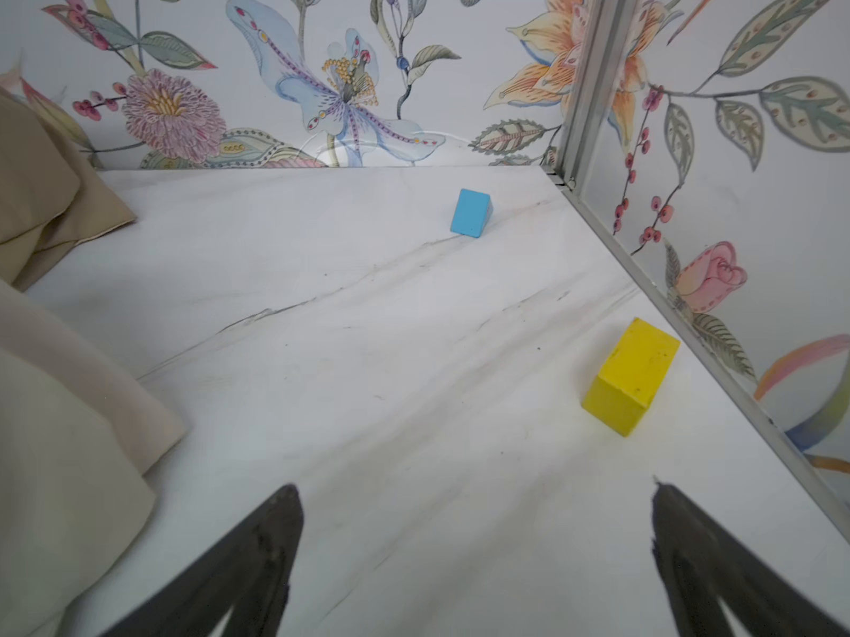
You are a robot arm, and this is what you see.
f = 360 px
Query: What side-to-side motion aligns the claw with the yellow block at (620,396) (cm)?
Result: Right by 7.6 cm
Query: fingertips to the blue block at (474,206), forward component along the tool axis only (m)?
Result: About 0.273 m
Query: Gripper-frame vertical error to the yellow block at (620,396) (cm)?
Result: Down by 3.8 cm
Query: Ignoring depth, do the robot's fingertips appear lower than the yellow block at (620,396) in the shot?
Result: Yes
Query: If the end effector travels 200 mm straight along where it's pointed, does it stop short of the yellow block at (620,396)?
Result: No
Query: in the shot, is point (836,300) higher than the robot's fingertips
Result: Yes
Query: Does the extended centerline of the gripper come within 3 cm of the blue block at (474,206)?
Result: Yes
